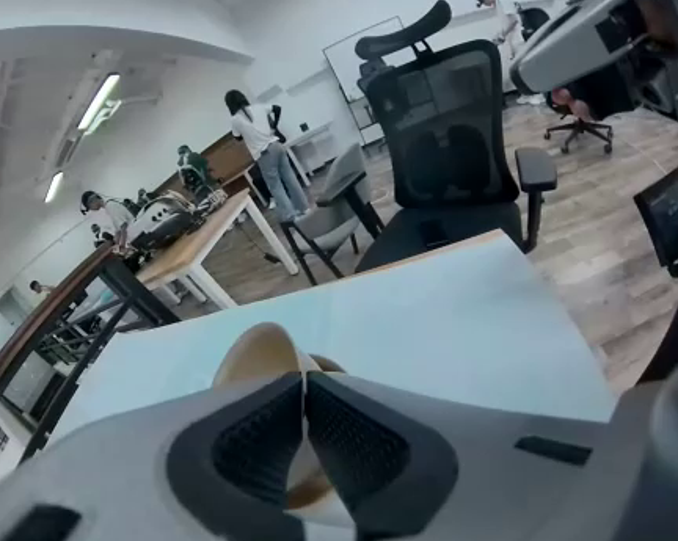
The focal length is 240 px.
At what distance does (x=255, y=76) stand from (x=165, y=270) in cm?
371.2

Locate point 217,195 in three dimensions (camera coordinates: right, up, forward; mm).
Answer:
(-795, 500, 1395)

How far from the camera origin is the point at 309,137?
326.5 centimetres

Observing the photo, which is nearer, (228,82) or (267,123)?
(267,123)

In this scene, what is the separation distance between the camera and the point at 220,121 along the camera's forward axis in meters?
3.33

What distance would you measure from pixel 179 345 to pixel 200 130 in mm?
4559

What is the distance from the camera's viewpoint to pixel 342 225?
1.07 m

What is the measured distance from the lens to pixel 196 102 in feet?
10.14

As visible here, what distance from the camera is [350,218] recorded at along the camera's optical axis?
3.271 ft

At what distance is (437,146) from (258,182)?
11.357 ft

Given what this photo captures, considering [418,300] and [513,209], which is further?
[513,209]

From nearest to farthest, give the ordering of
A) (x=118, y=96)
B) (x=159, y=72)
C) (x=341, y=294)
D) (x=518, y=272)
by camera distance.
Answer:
1. (x=518, y=272)
2. (x=341, y=294)
3. (x=118, y=96)
4. (x=159, y=72)

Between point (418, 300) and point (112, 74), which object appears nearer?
point (418, 300)

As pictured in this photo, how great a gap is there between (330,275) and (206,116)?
382.1cm

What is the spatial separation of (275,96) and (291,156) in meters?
1.07

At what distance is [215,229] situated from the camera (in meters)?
1.10

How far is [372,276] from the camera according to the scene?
311 millimetres

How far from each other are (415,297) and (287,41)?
13.941ft

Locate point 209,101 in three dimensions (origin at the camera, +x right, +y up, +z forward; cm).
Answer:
(-211.3, 289.4, 310.2)

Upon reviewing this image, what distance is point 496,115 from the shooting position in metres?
0.66

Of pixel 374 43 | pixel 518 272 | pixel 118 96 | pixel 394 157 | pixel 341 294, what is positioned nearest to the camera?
pixel 518 272

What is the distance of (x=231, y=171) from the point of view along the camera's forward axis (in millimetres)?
3864

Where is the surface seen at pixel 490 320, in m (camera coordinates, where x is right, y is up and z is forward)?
(0.141, -0.047, 0.207)
